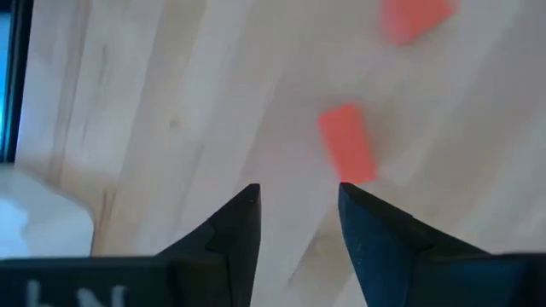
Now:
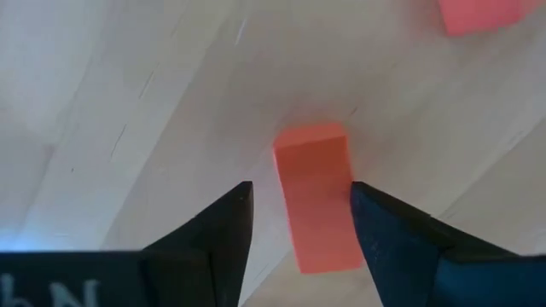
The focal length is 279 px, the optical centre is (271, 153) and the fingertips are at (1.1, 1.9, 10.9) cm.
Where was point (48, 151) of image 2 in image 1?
[198, 144]
